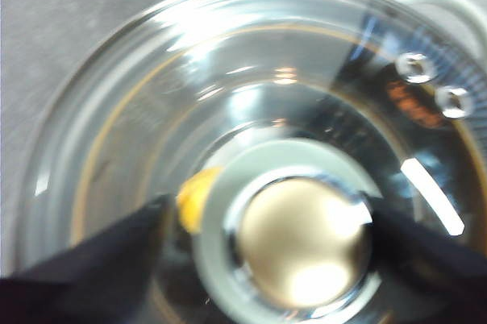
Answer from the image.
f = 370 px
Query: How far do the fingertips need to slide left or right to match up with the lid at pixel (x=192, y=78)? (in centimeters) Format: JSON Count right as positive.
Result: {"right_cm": -4.0}
